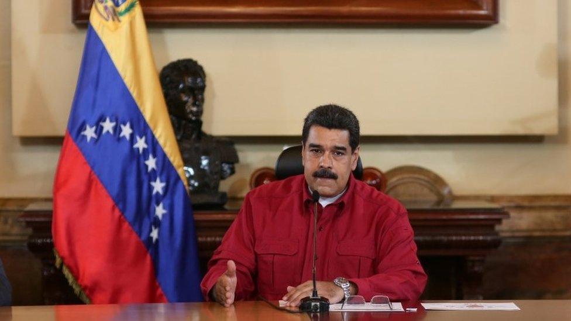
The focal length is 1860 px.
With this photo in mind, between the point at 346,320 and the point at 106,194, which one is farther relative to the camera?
the point at 106,194

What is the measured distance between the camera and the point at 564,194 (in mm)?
9656

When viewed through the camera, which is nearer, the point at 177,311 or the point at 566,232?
the point at 177,311

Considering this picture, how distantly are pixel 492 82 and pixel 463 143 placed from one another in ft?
1.37

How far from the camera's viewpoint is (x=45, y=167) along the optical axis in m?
9.52

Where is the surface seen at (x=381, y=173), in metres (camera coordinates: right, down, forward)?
(0.45, 0.06, 8.77)

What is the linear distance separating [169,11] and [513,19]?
1.76 metres

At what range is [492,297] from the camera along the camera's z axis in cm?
959

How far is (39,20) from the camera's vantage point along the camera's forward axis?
927 centimetres

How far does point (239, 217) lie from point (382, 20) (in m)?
2.73

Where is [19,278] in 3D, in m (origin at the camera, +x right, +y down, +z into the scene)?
(-1.35, 0.60, 9.42)

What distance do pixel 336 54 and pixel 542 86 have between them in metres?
1.05

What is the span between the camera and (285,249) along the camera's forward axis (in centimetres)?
648

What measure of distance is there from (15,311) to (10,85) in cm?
403

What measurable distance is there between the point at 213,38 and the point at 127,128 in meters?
1.02

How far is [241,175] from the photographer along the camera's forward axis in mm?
9531

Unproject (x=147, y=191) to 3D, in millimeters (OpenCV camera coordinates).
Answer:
(-632, 142, 8500)

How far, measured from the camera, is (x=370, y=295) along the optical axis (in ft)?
19.5

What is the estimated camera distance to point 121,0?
340 inches

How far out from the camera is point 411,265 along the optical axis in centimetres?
626
